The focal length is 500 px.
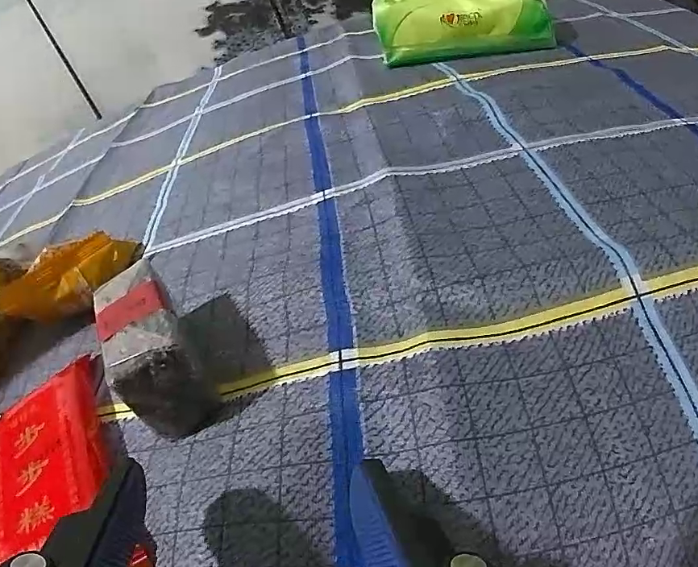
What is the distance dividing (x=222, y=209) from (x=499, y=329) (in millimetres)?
173

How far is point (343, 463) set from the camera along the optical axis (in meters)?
0.14

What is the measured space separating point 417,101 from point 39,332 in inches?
10.55

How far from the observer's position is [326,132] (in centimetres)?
30.6

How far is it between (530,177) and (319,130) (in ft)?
0.48

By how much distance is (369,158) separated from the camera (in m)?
0.26

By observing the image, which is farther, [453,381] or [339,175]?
[339,175]

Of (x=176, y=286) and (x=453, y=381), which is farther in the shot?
(x=176, y=286)

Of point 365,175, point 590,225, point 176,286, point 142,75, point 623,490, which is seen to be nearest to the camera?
point 623,490

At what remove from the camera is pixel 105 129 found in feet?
1.73

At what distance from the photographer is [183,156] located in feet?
1.16

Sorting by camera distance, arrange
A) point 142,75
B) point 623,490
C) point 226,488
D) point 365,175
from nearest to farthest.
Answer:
point 623,490 → point 226,488 → point 365,175 → point 142,75

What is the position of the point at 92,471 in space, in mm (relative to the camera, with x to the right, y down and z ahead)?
(-82, 61, 138)

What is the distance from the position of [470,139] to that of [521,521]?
19.6 cm

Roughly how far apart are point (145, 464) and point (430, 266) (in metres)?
0.13

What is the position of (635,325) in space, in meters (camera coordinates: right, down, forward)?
(0.094, 0.010, 0.142)

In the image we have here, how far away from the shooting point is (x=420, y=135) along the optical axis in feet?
0.88

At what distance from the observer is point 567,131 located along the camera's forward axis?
23.7cm

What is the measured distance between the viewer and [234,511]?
130 millimetres

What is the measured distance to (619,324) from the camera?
0.475 feet

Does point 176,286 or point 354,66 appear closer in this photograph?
point 176,286

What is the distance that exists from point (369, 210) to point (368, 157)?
52mm

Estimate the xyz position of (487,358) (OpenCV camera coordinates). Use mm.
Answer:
(43, 22, 149)
